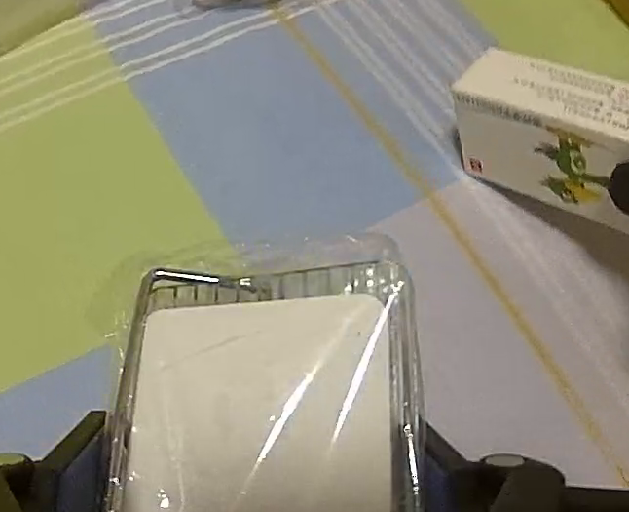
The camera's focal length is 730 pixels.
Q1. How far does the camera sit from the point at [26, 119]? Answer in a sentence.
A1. The point at [26, 119] has a depth from the camera of 25.2 cm.

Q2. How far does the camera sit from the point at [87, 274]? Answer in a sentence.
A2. The point at [87, 274] has a depth from the camera of 22.7 cm.

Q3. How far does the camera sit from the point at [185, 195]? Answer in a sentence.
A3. The point at [185, 195] has a depth from the camera of 24.4 cm.

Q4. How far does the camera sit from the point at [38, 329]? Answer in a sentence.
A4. The point at [38, 329] has a depth from the camera of 21.7 cm.

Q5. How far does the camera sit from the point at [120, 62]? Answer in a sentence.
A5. The point at [120, 62] has a depth from the camera of 26.8 cm.

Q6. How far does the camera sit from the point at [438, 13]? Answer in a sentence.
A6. The point at [438, 13] has a depth from the camera of 29.7 cm.

